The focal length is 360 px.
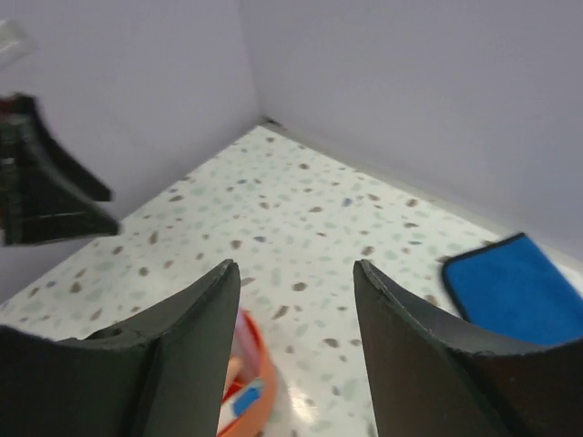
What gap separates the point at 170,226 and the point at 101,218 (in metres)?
0.30

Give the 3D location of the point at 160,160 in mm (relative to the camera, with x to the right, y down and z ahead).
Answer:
(-261, -120, 675)

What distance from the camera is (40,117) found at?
330mm

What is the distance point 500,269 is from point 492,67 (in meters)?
0.25

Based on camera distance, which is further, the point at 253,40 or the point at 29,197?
the point at 253,40

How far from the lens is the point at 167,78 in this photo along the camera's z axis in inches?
24.11

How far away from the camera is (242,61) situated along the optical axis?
706 millimetres

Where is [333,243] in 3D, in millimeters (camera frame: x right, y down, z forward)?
(52, 29, 537)

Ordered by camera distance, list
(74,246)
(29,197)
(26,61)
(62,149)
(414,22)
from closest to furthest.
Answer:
(29,197), (62,149), (414,22), (26,61), (74,246)

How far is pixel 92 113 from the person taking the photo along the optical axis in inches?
21.67

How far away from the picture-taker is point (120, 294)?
0.53 meters

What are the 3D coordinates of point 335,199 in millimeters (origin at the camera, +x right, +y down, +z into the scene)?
(61, -40, 595)

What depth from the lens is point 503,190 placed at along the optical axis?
19.24 inches

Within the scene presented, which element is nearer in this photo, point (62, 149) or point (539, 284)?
point (62, 149)

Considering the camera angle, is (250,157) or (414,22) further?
(250,157)

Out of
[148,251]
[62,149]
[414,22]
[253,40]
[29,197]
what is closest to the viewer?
[29,197]

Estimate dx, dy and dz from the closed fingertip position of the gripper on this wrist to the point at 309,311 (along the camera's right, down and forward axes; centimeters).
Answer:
(1.5, 9.7, 32.1)

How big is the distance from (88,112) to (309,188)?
367 mm

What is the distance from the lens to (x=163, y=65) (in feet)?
1.96

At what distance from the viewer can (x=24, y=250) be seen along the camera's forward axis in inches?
22.18

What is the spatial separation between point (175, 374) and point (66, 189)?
0.27m

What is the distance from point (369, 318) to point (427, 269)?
40.0 centimetres

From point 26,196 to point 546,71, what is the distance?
1.613 feet

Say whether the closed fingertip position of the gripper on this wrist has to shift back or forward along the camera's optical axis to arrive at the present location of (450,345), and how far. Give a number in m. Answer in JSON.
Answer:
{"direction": "back", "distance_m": 0.084}

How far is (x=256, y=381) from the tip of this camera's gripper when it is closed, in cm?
20.5

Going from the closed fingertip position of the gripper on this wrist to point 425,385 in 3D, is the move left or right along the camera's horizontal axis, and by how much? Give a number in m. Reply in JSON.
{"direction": "right", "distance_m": 0.026}

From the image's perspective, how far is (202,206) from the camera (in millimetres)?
625
